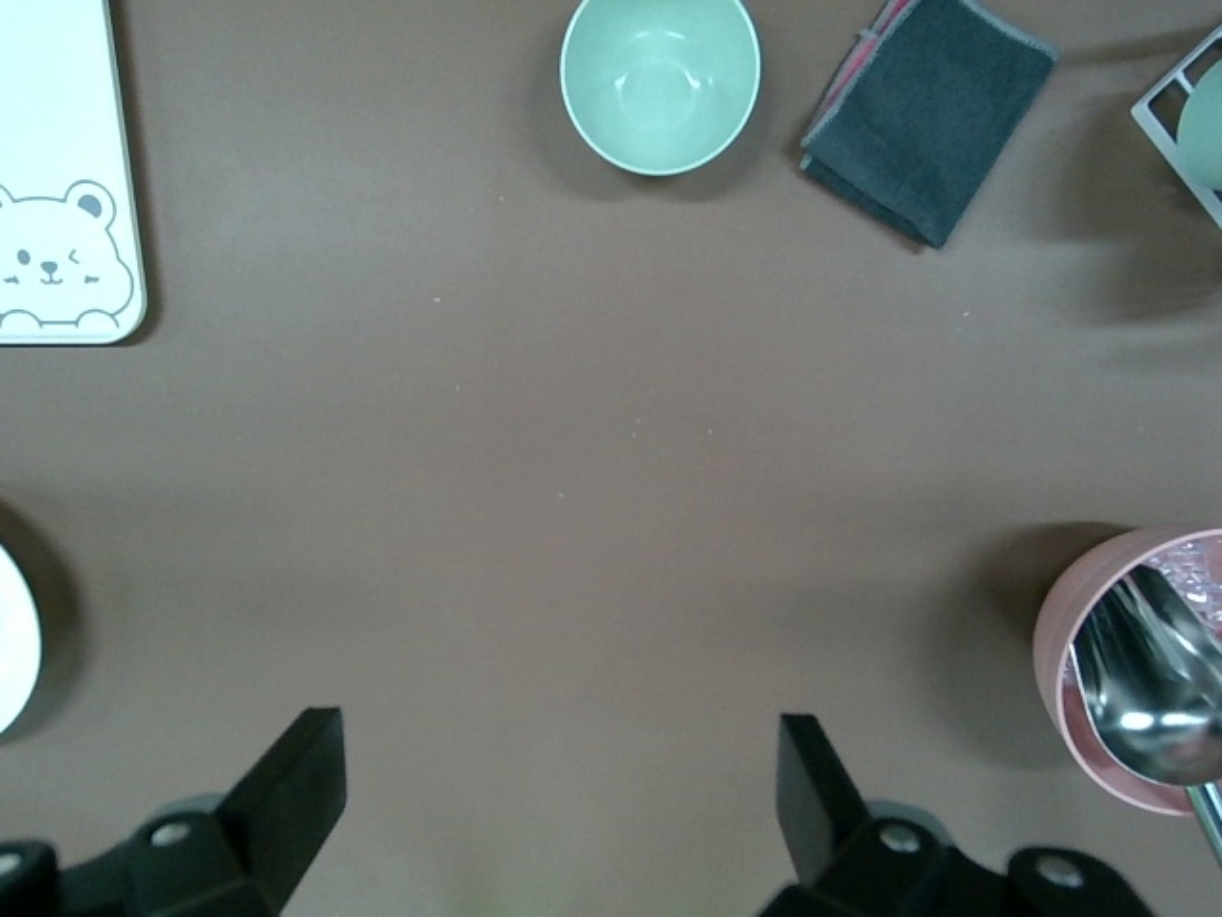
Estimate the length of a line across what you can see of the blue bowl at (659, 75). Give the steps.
Real size: about 12.4 cm
Opposite edges: (562, 87), (757, 87)
Apparent size = 757 - 562 = 195 px
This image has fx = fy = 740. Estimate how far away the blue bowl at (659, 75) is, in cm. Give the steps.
Depth = focal length * real size / apparent size = 740 * 12.4 / 195 = 47.1 cm
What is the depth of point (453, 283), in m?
0.52
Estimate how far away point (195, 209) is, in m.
0.52
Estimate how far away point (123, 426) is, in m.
0.55
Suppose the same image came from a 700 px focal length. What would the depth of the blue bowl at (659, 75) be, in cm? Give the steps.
Depth = focal length * real size / apparent size = 700 * 12.4 / 195 = 44.5 cm
